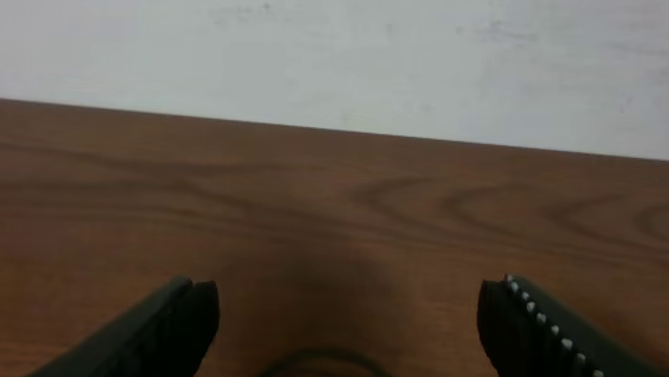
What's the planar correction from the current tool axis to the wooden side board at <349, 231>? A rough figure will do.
left 2 millimeters, then down 199 millimeters
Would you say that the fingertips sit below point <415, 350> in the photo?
no
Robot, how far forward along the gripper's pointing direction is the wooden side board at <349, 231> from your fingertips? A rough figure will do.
287 millimeters
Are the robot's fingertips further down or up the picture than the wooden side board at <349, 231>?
down
